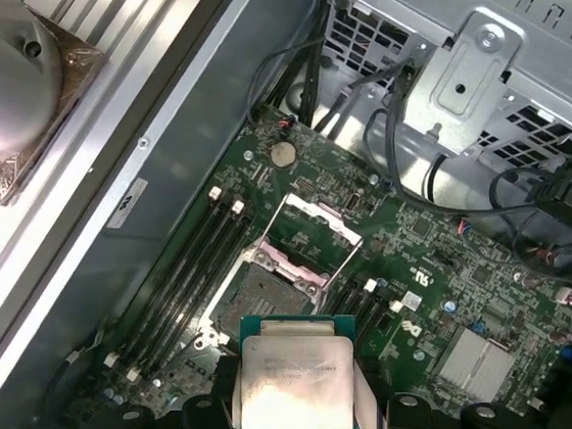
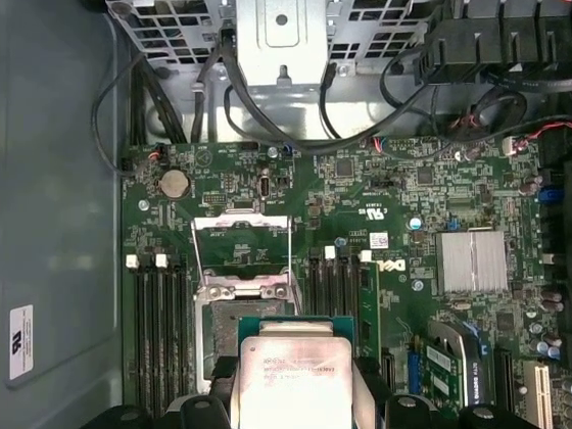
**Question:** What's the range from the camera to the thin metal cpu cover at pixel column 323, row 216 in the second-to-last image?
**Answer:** Estimated at 0.320 m.

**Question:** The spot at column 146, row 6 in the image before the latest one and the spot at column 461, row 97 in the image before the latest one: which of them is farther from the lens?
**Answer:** I think the spot at column 146, row 6 in the image before the latest one.

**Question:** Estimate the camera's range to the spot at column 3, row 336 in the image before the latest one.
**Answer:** I'd estimate 0.165 m.

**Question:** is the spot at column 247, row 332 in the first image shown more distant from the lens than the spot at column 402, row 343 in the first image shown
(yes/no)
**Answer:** no

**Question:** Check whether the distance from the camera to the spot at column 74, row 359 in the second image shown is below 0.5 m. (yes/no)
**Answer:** yes

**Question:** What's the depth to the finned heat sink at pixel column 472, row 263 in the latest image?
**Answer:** Depth: 0.282 m.

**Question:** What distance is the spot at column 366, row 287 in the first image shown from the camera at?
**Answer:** About 0.300 m.

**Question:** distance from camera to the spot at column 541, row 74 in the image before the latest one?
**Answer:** Somewhere near 0.247 m.

